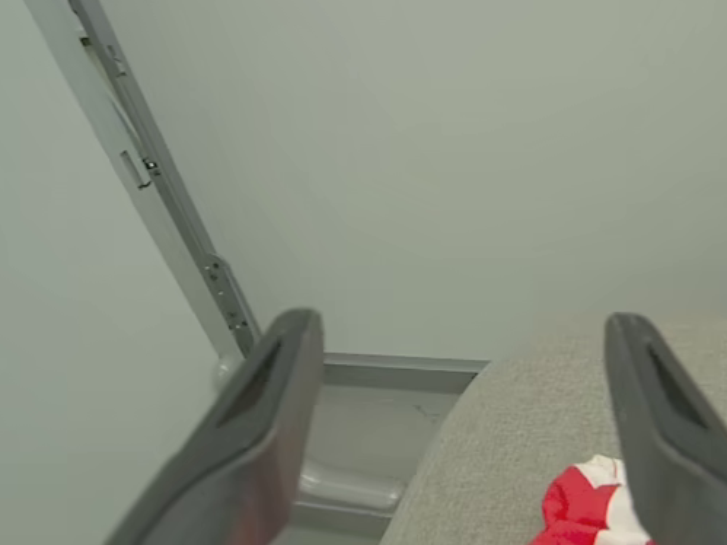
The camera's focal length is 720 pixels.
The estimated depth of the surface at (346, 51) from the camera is 28.1 inches.
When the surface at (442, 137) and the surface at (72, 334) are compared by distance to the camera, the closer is the surface at (72, 334).
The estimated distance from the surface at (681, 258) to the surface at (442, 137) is 10.5 inches.
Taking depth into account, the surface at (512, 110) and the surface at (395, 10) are 5.6 inches apart.
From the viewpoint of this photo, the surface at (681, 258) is 26.7 inches away.
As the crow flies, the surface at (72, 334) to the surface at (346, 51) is 14.4 inches.
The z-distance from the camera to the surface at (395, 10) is 26.3 inches.
